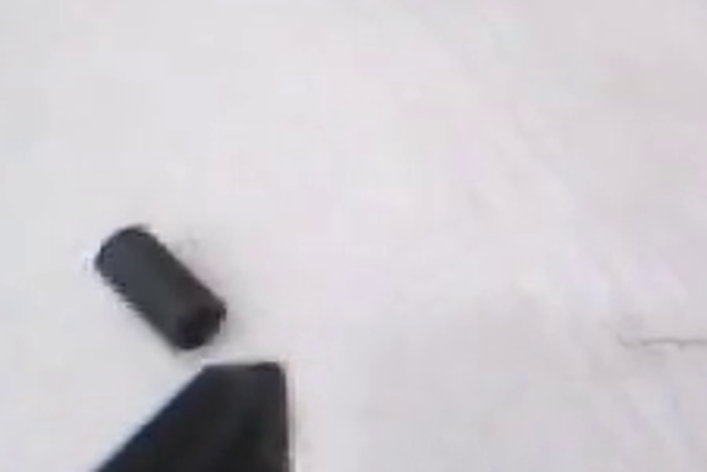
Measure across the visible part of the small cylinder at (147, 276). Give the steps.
Physical span ≈ 3.8 cm
Edge pixels: (108, 239), (211, 337)
Span in pixels = √((211 - 108)² + (337 - 239)²) = 142 px
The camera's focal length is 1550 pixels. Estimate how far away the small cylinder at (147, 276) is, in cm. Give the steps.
Depth = focal length · physical span / span in pixels = 1550 · 3.8 / 142 = 41.5 cm
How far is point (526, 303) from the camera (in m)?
0.402
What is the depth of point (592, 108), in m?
0.438
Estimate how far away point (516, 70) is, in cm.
44.8
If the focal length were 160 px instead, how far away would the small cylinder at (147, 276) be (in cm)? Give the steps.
Depth = focal length · physical span / span in pixels = 160 · 3.8 / 142 = 4.3 cm
